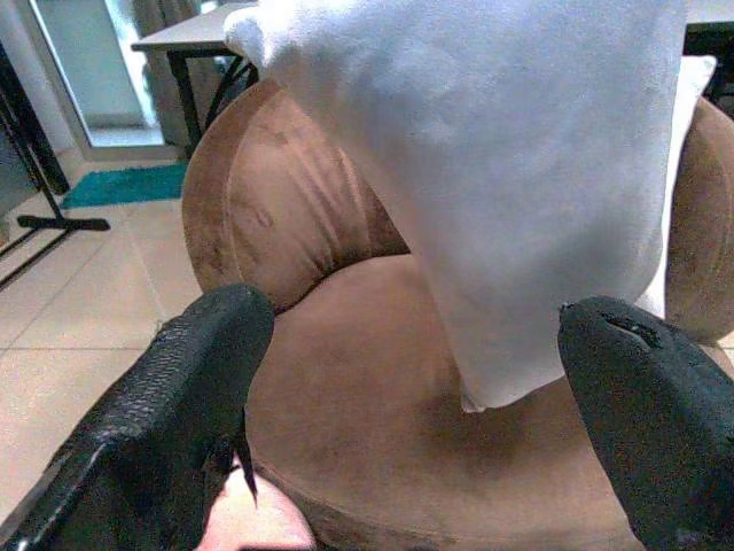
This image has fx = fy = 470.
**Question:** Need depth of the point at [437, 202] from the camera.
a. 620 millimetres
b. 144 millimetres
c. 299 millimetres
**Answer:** c. 299 millimetres

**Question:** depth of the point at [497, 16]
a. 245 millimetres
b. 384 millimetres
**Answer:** a. 245 millimetres

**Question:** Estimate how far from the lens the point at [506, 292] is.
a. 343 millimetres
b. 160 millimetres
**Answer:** a. 343 millimetres

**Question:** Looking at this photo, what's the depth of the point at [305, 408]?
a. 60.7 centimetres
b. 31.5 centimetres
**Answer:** a. 60.7 centimetres

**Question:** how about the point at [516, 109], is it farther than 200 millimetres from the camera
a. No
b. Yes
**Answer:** b. Yes

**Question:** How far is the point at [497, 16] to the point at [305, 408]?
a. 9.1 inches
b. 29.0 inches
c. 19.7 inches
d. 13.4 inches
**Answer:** c. 19.7 inches

